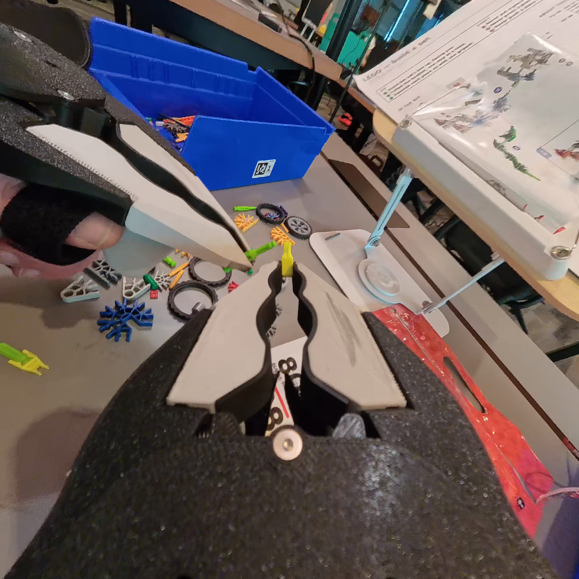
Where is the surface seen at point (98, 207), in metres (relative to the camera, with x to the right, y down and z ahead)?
(-0.079, -0.034, 0.101)

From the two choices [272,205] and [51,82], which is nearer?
[51,82]

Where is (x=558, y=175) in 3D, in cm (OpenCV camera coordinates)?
(23.7, -10.1, 21.4)

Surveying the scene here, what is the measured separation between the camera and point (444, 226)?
4.302ft

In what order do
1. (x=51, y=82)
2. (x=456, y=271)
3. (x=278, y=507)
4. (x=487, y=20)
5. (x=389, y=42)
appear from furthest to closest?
(x=389, y=42) → (x=456, y=271) → (x=487, y=20) → (x=51, y=82) → (x=278, y=507)

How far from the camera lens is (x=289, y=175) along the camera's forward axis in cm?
45.5

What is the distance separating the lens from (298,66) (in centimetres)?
69.2

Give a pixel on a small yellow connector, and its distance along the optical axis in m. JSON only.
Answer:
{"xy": [286, 257], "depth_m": 0.132}

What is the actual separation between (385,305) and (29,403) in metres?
0.363

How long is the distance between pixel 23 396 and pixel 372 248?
437 mm

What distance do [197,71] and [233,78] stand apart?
0.076 m

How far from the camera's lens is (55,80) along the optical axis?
109 millimetres

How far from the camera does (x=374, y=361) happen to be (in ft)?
0.247

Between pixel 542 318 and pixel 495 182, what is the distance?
3309mm

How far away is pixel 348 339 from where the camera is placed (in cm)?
8.3

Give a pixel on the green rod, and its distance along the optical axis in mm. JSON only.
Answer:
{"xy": [261, 249], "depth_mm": 140}

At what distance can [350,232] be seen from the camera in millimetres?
435

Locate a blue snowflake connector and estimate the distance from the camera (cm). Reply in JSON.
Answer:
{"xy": [125, 318], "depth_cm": 19.8}

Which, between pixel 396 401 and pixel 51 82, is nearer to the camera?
pixel 396 401

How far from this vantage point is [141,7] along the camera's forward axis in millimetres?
495
